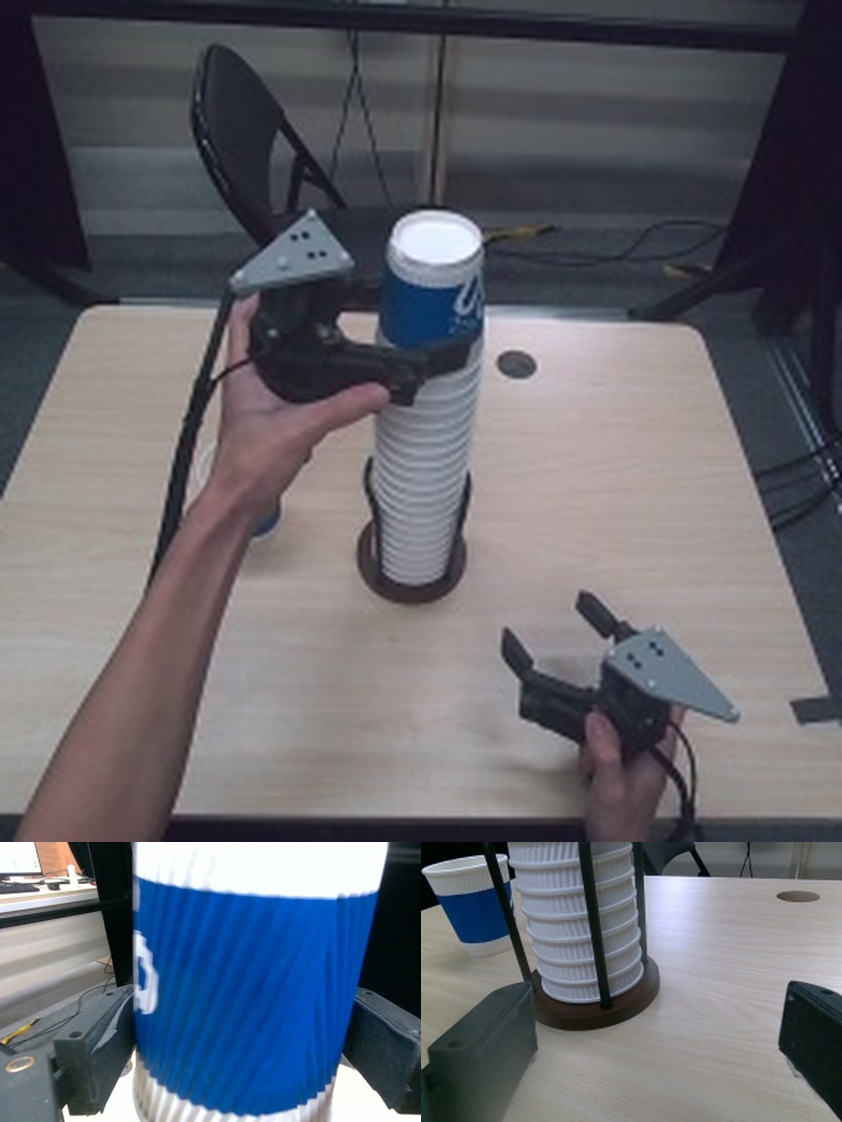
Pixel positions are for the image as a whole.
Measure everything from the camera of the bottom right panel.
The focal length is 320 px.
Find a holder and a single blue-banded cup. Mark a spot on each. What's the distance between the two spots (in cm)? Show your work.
Holder: at (597, 1011), depth ≈ 21.1 cm
Single blue-banded cup: at (469, 904), depth ≈ 30.2 cm
Offset across the image ≈ 16.0 cm
Depth offset = 30.2 - 21.1 = 9.1 cm
Total distance = √(offset across the image² + depth offset²) = √(16.0² + 9.1²) = 18.4 cm
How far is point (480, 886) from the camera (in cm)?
29.7
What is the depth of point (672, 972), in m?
0.266
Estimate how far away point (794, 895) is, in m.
0.407
